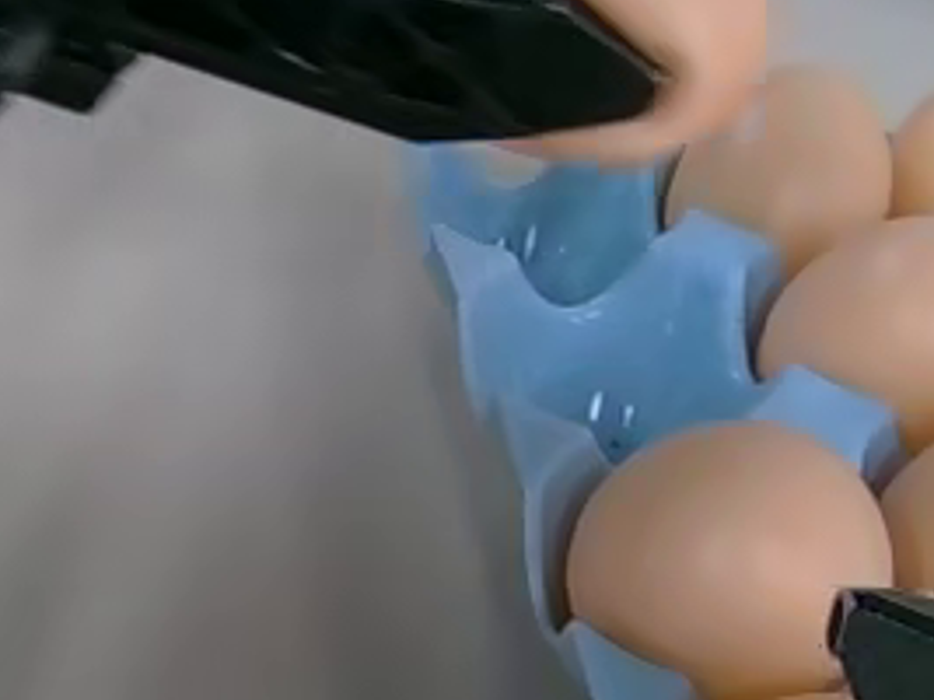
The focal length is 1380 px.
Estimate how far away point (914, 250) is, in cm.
21.3
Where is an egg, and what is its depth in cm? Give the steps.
Location: (711, 551)
Opposite edges: (665, 666), (808, 438)
Apparent span = √((808 - 665)² + (666 - 438)²) = 269 px
Actual span ≈ 3.5 cm
Depth = focal length × actual span / apparent span = 1380 × 3.5 / 269 = 18.0 cm
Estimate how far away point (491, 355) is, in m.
0.229
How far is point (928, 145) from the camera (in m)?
0.258
